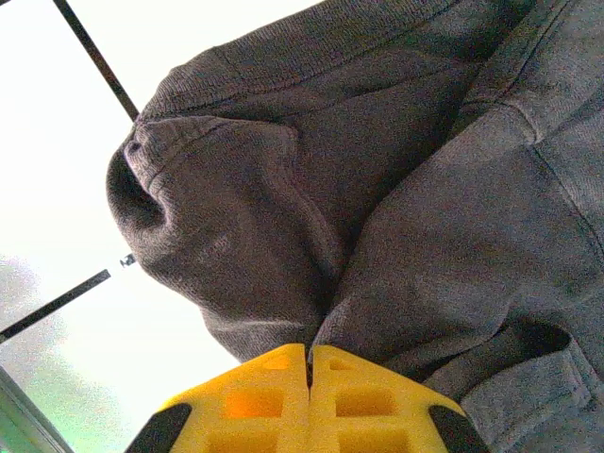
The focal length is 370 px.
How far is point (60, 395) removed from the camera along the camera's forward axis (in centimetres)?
15.3

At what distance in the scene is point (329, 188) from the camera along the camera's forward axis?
0.14 meters

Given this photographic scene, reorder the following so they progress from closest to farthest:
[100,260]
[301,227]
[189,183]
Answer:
[189,183]
[301,227]
[100,260]

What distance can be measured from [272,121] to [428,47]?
0.233 ft

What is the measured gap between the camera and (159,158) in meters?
0.10

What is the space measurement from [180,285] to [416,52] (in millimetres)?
122

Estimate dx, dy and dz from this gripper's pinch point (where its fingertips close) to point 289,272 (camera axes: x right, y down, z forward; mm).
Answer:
(-5, -20, 31)

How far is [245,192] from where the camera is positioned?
0.12 metres

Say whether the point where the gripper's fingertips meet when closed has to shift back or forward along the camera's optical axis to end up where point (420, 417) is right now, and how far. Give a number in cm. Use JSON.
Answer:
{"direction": "back", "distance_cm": 3.3}

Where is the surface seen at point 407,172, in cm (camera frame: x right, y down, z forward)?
(4.1, -2.2, 14.4)

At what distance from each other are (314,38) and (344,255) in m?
0.08

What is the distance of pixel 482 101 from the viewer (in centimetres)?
13.9

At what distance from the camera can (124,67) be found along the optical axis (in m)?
0.14

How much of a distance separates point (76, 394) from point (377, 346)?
127 millimetres

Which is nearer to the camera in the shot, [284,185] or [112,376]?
[284,185]

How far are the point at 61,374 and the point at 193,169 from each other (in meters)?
0.11

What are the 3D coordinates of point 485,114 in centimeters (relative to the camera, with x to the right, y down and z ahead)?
(6.8, -4.2, 13.5)

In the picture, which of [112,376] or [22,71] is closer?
[22,71]

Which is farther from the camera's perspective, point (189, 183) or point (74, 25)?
point (74, 25)

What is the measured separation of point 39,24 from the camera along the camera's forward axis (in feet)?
0.43

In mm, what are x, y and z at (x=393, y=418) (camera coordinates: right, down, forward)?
(15, 31, 60)

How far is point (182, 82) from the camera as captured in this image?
114mm

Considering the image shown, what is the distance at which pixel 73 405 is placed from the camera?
6.08 inches

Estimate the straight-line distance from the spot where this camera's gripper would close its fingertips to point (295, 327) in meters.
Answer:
0.03

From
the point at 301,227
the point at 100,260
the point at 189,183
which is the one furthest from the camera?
the point at 100,260

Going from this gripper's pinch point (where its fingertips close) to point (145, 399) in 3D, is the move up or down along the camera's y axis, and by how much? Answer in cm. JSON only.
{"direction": "down", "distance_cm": 3.9}

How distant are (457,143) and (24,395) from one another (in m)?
0.20
